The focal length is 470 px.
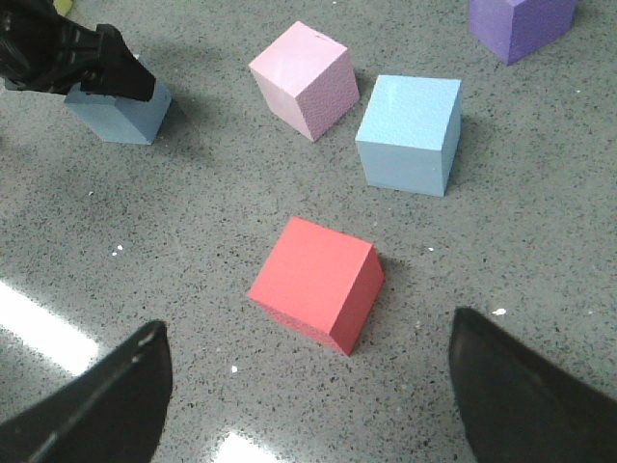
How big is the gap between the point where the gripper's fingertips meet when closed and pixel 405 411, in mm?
212

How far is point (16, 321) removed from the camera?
16.34 inches

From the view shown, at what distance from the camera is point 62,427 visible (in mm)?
71

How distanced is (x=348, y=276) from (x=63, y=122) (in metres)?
0.403

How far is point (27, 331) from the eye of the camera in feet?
1.338

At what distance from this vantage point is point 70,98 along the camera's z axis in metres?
0.438

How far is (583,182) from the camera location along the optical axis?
33.7 cm

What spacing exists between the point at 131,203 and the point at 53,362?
14.8cm

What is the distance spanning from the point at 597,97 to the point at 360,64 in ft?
0.645

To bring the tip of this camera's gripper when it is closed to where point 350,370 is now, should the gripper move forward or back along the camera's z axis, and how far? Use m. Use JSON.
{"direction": "forward", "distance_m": 0.203}

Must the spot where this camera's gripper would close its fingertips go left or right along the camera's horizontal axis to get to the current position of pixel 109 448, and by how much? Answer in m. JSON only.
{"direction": "left", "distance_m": 0.037}

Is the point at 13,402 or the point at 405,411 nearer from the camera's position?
the point at 405,411

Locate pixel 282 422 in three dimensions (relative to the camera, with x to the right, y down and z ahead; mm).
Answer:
(-15, 134, 317)

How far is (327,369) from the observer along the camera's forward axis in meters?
0.324

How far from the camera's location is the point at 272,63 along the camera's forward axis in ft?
1.283

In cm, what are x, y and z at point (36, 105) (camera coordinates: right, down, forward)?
(-31.1, -13.2, 55.3)

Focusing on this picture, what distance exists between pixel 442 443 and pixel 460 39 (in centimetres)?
33.2

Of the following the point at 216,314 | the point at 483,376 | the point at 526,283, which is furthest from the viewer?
the point at 216,314

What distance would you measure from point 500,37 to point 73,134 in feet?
1.402

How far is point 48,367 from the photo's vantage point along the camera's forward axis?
1.263 feet

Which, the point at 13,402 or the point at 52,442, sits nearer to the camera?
the point at 52,442

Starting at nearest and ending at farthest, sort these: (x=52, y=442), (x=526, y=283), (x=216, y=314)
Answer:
(x=52, y=442)
(x=526, y=283)
(x=216, y=314)

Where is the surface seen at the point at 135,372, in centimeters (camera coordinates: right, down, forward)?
(-3.3, 2.9, 9.2)

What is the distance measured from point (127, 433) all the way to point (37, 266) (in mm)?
408

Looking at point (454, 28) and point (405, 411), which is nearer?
point (405, 411)

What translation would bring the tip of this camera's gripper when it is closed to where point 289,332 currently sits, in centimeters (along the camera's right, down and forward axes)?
(-1.4, 4.9, 22.7)

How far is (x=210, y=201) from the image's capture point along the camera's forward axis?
42.0 cm
